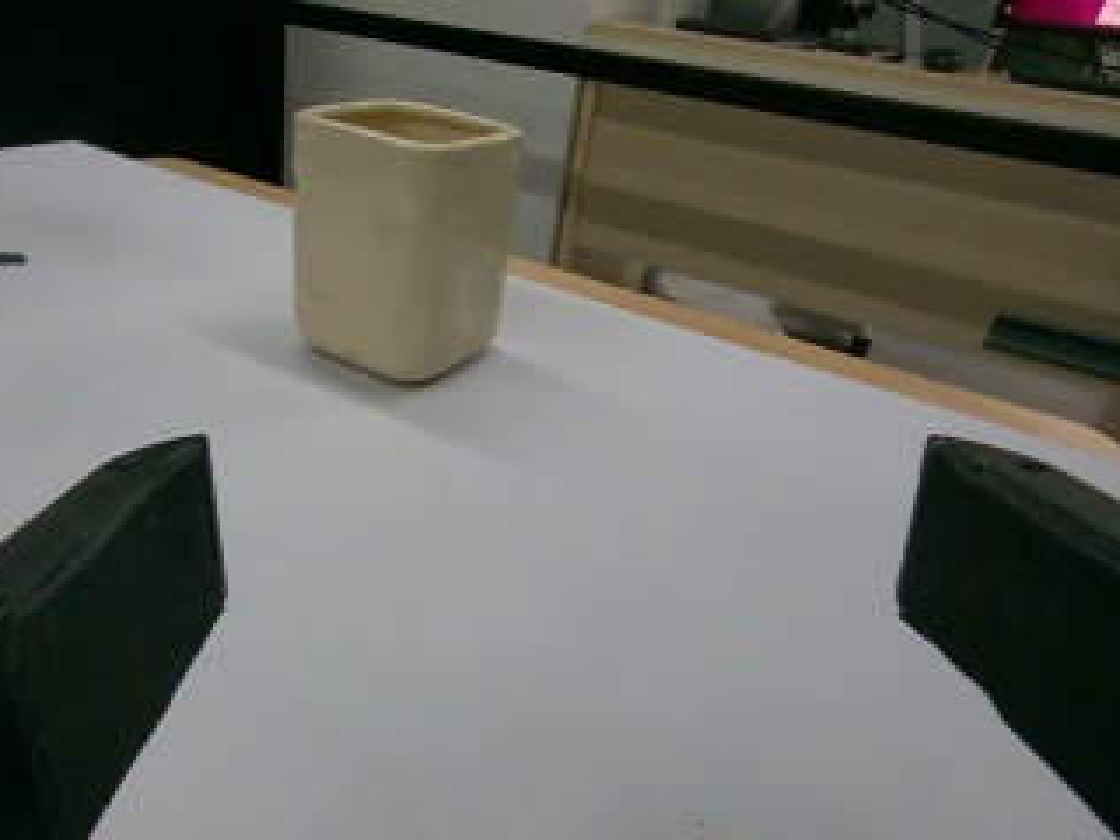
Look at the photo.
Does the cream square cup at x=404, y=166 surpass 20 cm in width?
No.
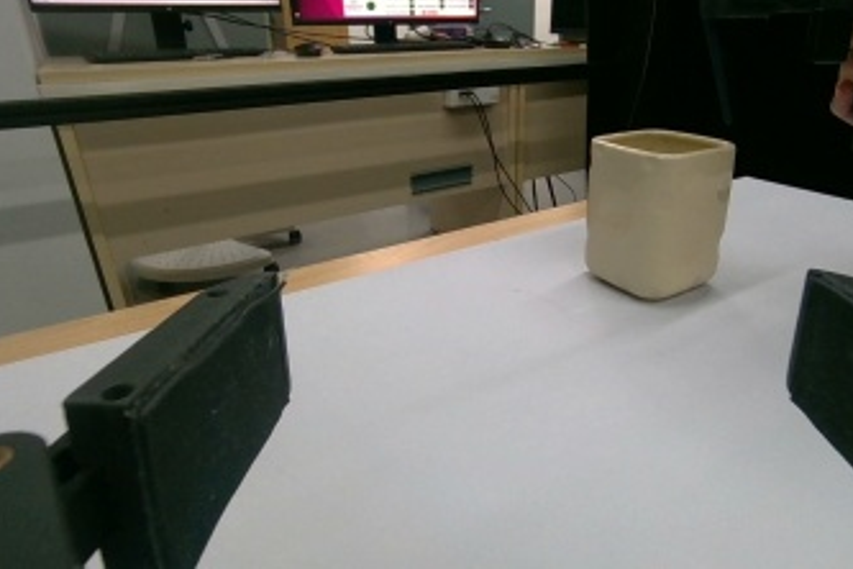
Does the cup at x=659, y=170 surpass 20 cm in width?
No.
